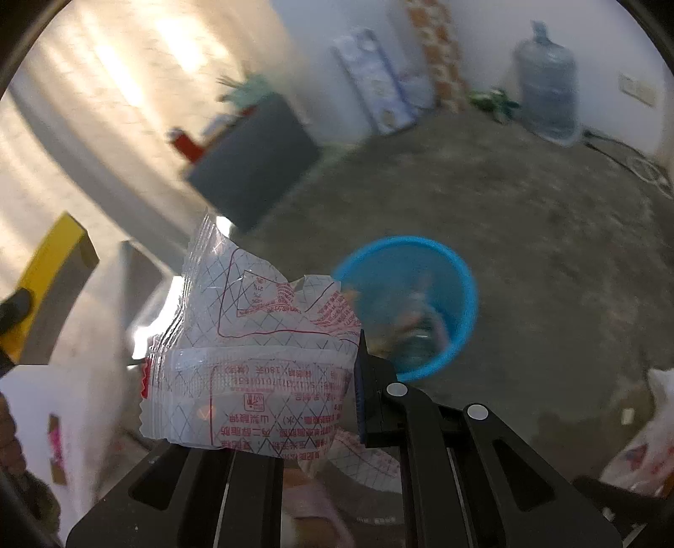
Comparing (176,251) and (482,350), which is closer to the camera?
(482,350)

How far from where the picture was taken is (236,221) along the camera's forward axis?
1020mm

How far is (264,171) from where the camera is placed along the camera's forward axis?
100.5cm

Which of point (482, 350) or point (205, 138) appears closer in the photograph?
point (482, 350)

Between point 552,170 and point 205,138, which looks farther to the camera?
point 205,138

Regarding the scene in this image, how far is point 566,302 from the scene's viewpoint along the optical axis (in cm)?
43.8

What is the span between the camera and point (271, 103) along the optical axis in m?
0.868

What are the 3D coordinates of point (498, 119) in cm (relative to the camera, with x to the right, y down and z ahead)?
(66.5, -68.7, 82.4)

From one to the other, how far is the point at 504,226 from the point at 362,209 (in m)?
0.463

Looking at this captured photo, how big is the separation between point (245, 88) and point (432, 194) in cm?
87.7

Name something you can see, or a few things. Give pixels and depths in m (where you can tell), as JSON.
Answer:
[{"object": "blue bin", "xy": [406, 303], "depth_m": 0.427}, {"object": "clear plastic wrapper", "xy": [262, 358]}]

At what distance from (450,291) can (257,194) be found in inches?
35.92

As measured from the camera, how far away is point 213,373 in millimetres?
61

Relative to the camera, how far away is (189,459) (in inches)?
1.85

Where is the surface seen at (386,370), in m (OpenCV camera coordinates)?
(0.015, 0.034, 0.091)

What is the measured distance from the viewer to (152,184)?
0.840 metres

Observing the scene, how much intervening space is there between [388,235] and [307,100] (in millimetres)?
790

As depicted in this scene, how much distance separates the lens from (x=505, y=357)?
456 mm
